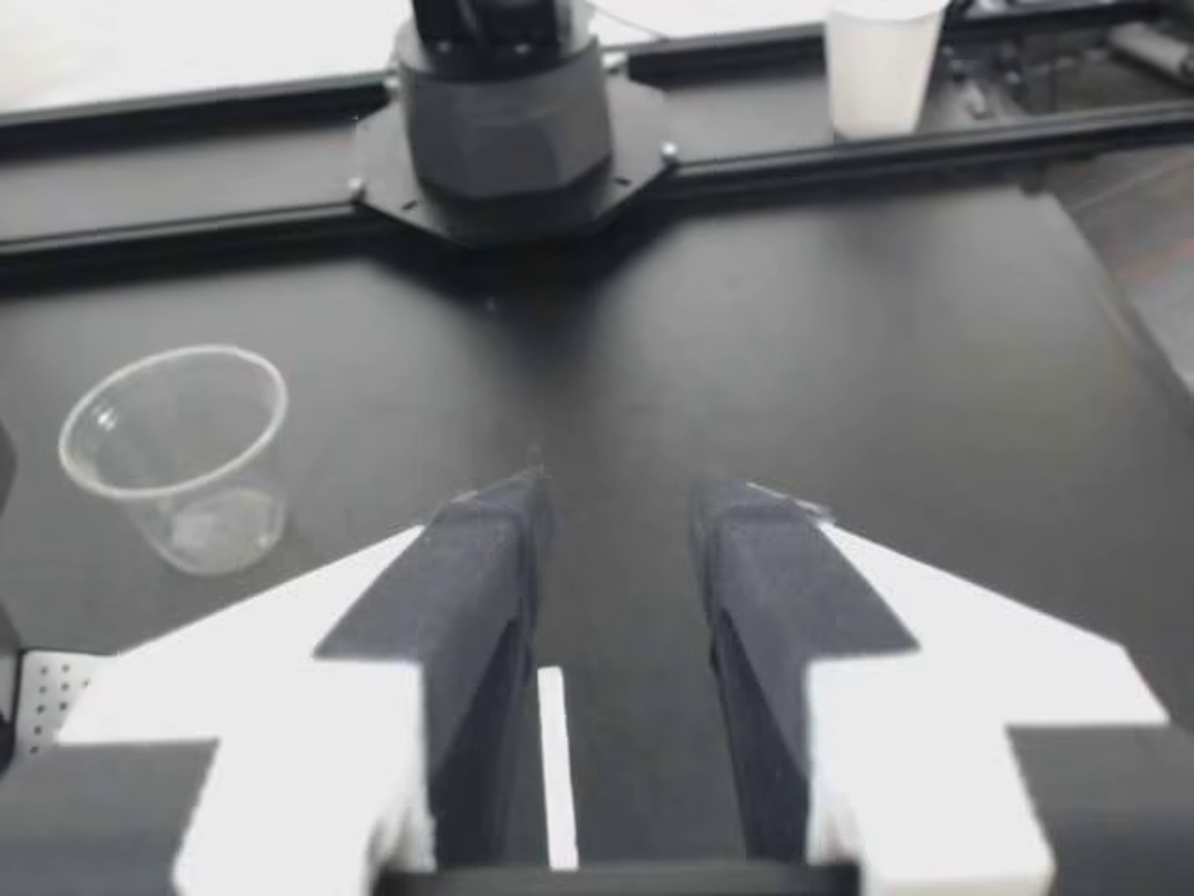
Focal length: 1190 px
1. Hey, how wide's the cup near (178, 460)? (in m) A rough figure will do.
It measures about 0.08 m.
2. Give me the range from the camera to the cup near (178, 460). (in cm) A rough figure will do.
Around 55 cm.
